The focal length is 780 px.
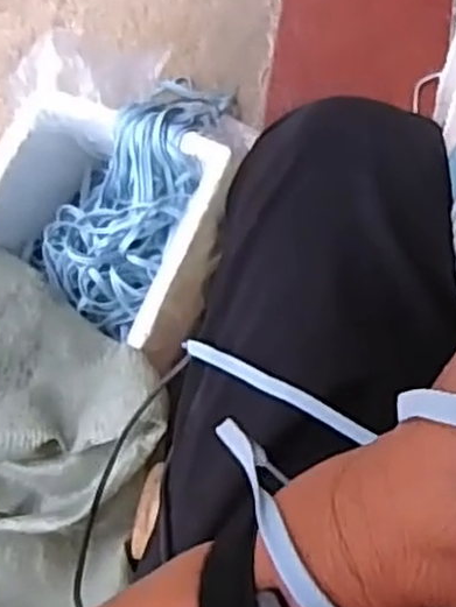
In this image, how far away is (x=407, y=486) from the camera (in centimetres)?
22.6

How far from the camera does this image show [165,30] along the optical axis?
1004 millimetres

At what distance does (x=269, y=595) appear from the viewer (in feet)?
0.819

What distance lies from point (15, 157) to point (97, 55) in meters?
0.140

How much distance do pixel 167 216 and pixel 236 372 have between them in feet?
1.437

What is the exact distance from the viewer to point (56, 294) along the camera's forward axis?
0.846 metres

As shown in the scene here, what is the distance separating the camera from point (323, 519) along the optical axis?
250 mm

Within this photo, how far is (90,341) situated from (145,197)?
0.508ft

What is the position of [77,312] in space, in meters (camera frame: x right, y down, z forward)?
(-0.146, 0.005, 0.815)

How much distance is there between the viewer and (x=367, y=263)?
1.361 feet

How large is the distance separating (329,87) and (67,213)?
335mm

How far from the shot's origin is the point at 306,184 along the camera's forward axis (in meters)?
0.430

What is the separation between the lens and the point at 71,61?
2.733ft

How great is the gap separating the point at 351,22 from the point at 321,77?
84 mm

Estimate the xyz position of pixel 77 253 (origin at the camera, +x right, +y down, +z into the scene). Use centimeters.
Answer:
(-15.2, -5.6, 83.8)

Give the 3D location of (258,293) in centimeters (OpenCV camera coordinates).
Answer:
(1.8, -0.7, 43.5)

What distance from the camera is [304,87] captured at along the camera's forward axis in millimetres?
913
